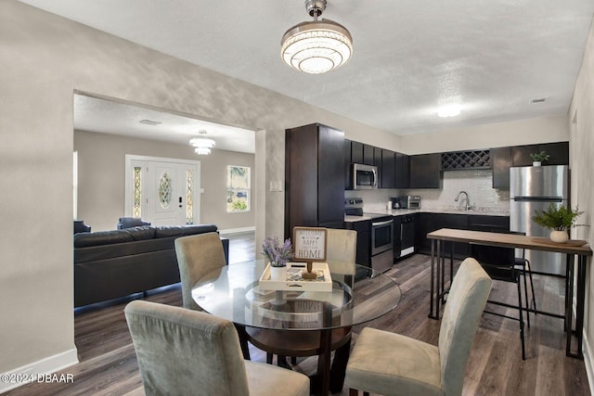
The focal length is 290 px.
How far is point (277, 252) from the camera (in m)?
1.803
